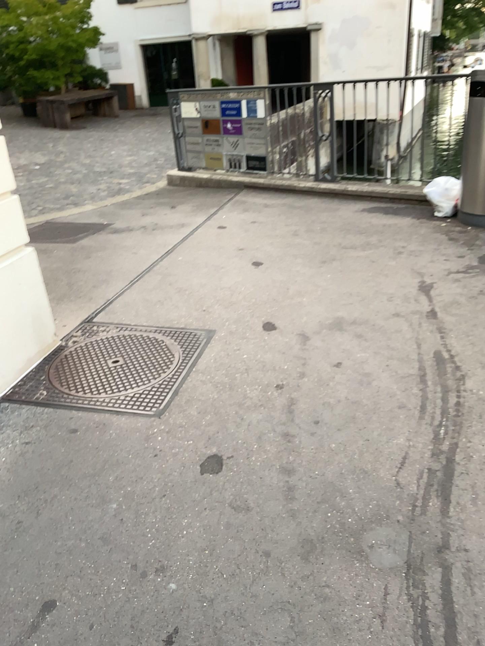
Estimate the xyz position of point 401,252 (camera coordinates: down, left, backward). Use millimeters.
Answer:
(-508, -1167, -4000)

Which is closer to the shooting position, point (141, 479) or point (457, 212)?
point (141, 479)

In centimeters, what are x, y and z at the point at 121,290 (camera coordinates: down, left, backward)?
(-21, 84, -371)

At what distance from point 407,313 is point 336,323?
419mm

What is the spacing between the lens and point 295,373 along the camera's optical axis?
102 inches

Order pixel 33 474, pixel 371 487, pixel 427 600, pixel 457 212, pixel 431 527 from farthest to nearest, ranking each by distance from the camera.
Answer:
pixel 457 212
pixel 33 474
pixel 371 487
pixel 431 527
pixel 427 600

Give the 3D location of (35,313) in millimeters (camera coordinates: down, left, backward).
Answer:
(-42, 1072, -2793)

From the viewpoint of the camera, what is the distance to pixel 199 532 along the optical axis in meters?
1.75

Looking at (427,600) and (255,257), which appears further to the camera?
(255,257)

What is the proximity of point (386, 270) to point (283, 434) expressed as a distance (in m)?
1.91

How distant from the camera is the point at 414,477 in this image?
1.90 metres

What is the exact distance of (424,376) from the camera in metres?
2.48

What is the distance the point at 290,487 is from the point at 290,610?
1.56ft

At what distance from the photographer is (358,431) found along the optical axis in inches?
85.0

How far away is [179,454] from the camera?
2113 mm

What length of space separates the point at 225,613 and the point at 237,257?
2.96 meters

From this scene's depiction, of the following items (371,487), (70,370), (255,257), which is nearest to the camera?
(371,487)

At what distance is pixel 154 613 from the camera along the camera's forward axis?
150 centimetres

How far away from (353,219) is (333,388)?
276 cm

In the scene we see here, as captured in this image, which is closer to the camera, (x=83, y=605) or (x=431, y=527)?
(x=83, y=605)

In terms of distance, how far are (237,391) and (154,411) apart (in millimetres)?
387

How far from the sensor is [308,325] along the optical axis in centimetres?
303

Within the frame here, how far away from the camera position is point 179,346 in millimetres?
2924
